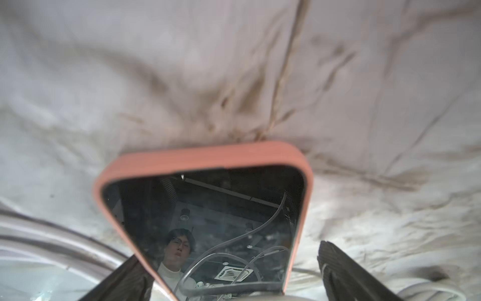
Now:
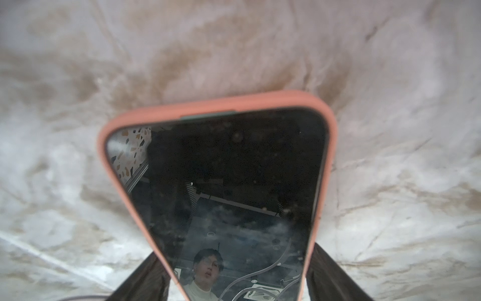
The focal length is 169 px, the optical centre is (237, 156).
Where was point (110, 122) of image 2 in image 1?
moved
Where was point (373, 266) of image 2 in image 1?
[408, 188]
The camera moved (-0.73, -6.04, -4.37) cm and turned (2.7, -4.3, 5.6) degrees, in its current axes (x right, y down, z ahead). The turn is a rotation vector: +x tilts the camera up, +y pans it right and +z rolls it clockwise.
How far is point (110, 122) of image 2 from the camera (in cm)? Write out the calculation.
Same point in image 1: it moved, so can't triangulate
Depth by eye ≈ 5.5 cm
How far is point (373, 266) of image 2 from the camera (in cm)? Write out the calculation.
Same point in image 1: (408, 188)
Lens distortion: small, but non-square pixels can throw off triangulation
Depth by eye ≈ 11.3 cm
